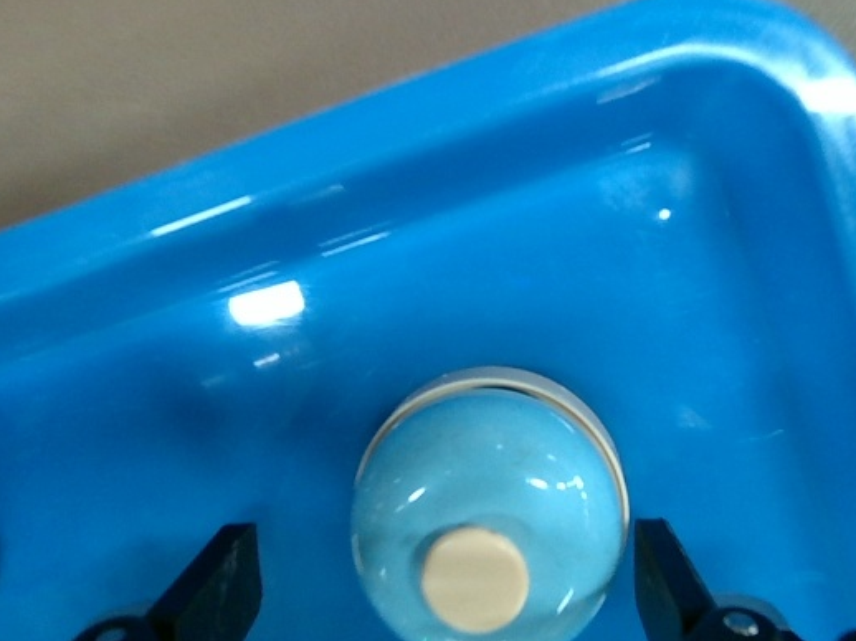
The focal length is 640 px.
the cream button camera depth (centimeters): 12
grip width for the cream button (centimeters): 2
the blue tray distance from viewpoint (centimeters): 15
